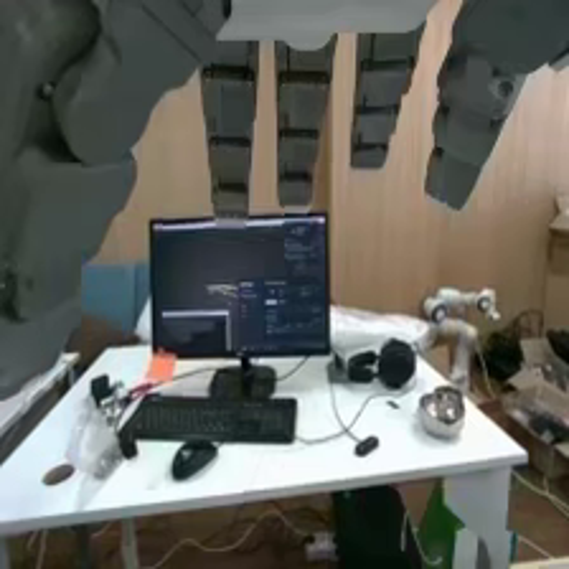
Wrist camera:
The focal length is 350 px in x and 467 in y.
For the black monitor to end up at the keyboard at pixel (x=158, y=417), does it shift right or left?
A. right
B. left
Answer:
B
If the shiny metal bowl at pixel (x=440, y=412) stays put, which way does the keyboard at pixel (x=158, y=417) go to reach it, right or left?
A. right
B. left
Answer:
A
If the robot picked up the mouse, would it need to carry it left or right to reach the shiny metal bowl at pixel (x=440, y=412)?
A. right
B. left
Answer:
A
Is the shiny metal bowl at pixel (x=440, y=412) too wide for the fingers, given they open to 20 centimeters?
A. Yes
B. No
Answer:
B
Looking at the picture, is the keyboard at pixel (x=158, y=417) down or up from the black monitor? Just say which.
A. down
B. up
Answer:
A
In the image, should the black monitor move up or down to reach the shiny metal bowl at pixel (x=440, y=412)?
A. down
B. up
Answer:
A
